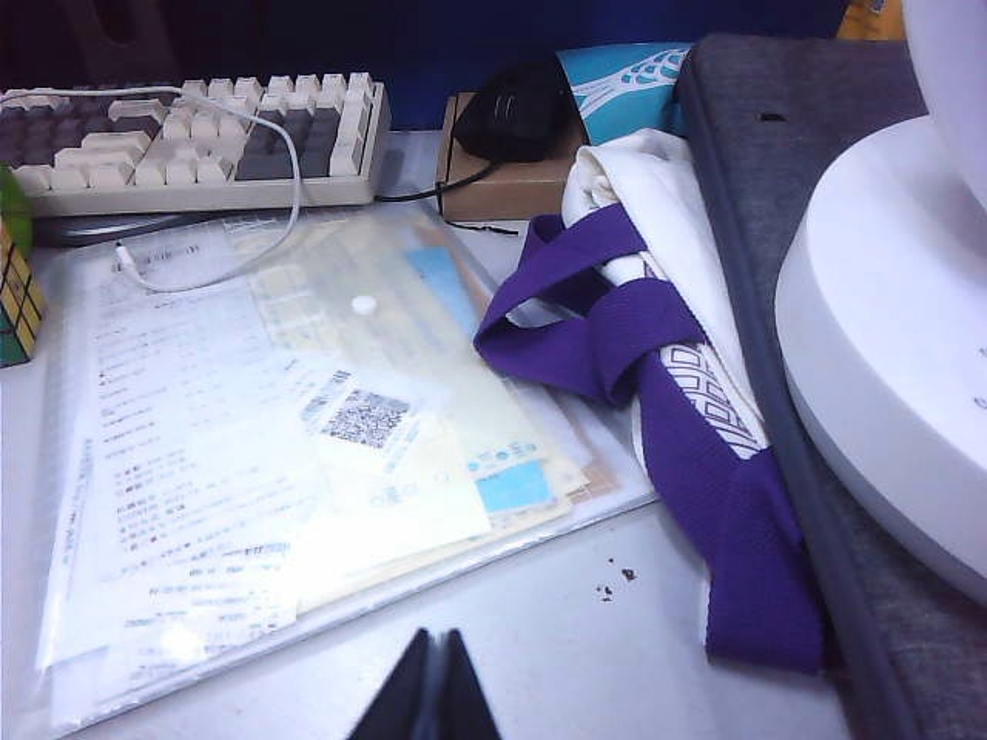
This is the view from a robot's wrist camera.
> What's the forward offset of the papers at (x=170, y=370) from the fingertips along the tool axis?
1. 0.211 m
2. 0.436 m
1
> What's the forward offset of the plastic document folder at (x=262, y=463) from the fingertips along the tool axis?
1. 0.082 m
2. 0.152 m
2
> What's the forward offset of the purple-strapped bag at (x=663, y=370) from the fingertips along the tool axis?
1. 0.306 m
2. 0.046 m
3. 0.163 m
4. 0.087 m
3
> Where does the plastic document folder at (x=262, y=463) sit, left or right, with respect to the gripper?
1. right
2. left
2
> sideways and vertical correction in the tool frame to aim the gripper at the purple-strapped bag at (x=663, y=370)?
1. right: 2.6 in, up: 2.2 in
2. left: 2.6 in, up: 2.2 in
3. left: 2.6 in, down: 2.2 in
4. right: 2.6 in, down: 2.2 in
4
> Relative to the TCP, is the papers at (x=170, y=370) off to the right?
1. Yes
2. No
2
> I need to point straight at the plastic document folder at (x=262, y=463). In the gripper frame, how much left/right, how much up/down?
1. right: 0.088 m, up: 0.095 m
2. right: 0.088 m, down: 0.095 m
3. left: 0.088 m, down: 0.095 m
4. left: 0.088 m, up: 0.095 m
3
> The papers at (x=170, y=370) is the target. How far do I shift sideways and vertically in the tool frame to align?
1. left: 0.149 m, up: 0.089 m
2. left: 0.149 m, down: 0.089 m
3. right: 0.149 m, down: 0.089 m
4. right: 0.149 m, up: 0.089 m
2
